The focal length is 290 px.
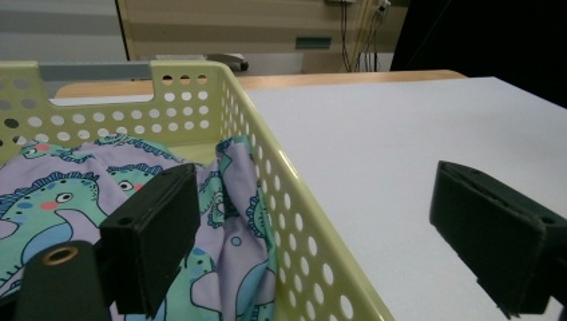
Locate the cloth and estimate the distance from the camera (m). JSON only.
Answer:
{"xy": [66, 194], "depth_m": 0.184}

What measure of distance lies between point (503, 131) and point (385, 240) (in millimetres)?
314

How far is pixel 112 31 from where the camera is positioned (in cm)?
114.2

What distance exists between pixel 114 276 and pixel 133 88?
0.426m

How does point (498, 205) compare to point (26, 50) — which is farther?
point (26, 50)

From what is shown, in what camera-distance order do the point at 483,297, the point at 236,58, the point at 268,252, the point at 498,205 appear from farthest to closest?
1. the point at 236,58
2. the point at 483,297
3. the point at 268,252
4. the point at 498,205

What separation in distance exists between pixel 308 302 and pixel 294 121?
255mm

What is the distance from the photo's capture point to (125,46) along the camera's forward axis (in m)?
1.206

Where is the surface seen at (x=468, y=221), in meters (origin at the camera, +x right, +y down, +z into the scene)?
(0.050, 0.017, 0.079)

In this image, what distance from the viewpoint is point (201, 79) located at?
0.891ft

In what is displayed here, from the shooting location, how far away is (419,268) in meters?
0.213

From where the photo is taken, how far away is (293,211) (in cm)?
14.9

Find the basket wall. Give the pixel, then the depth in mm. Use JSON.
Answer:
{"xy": [294, 201], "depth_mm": 147}

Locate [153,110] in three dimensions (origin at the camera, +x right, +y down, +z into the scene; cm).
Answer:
(-12.2, -4.7, 26.9)

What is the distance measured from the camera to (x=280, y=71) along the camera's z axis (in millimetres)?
2116

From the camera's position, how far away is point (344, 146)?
0.332m

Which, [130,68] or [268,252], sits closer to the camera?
[268,252]

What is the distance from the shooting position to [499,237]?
0.069m
